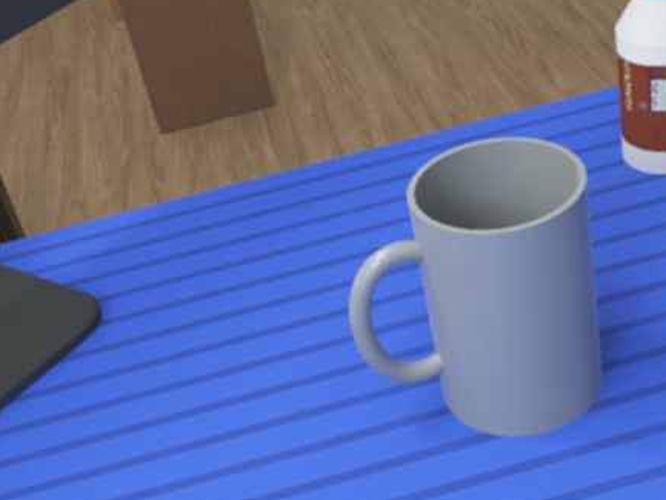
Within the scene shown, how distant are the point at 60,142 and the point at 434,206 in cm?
244.7

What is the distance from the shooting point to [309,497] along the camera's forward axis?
52.8cm

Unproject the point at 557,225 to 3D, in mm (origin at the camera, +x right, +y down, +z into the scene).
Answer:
(92, -10, 476)

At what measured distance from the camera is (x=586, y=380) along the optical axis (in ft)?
1.738

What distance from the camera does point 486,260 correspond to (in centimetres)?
47.9

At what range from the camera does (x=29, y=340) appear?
0.655m

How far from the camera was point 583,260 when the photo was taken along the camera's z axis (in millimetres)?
498

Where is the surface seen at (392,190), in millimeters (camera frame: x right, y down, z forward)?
(37, -37, 732)

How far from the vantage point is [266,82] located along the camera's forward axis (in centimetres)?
277.0

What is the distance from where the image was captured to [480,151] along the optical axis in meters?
0.534

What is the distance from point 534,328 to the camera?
1.634 ft

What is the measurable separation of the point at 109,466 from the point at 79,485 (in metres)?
0.017

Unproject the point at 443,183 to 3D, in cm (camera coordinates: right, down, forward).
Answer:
(5.1, -3.0, 53.4)

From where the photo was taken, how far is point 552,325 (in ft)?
1.641
